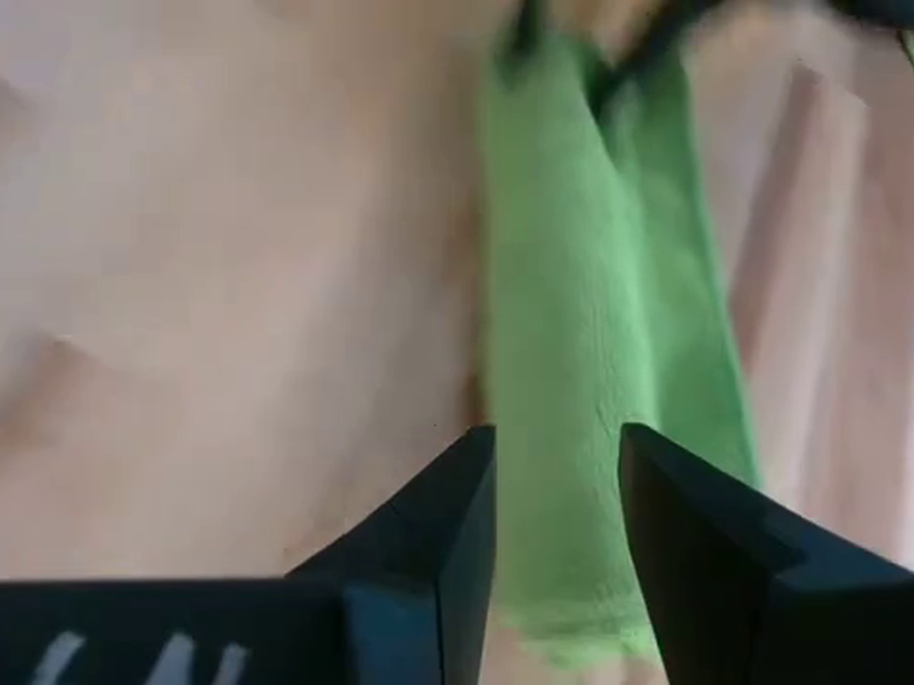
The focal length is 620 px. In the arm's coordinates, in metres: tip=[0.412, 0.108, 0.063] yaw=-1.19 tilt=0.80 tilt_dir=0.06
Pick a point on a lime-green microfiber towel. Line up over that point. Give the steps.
Lime-green microfiber towel: pixel (608, 339)
Where the gripper would land: (464, 506)
Gap right in the image ≈ 0.030 m
Gap up in the image ≈ 0.041 m
Image right, in the arm's axes = (cos(yaw), sin(yaw)) = (cos(-1.19), sin(-1.19)) = (0.372, -0.928)
Image up, in the arm's axes = (-sin(yaw), cos(yaw)) = (0.928, 0.372)
Move = gap right × image right + gap up × image up = 0.030 × (0.372, -0.928) + 0.041 × (0.928, 0.372) = (0.049, -0.013) m
Goal = tip + move = (0.412, 0.108) + (0.049, -0.013) = (0.461, 0.095) m
Length of the move = √(0.049² + (-0.013)²) = 0.051 m
Lined up to begin with (within 0.02 m)? 0.051 ≥ 0.02, so no
